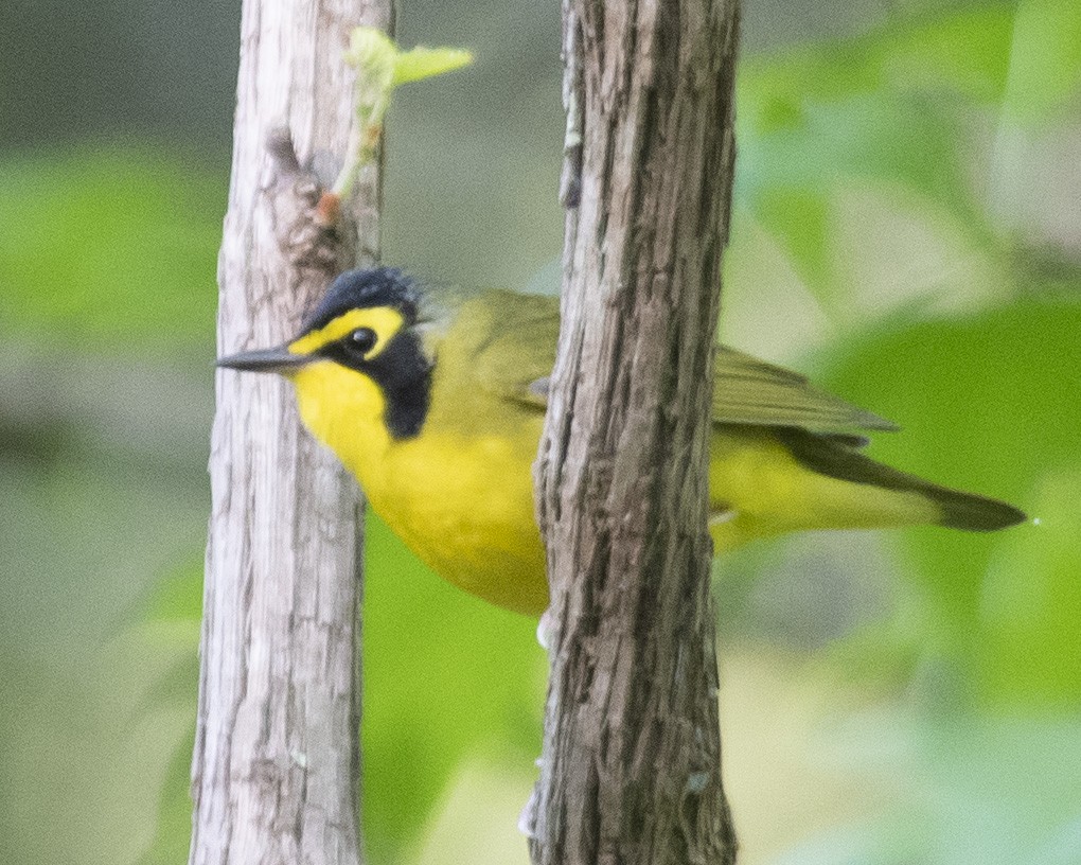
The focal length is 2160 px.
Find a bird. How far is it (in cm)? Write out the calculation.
Location: (488, 418)
Edge pixels: (217, 364), (1023, 515)
Size in the image = √((1023 - 217)² + (515 - 364)²) = 820 px
Actual size ≈ 13.0 cm
Distance = focal length × actual size / size in the image = 2160 × 13.0 / 820 = 34.2 cm
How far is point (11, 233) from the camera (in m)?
0.41
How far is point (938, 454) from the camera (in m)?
0.37
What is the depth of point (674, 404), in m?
0.26
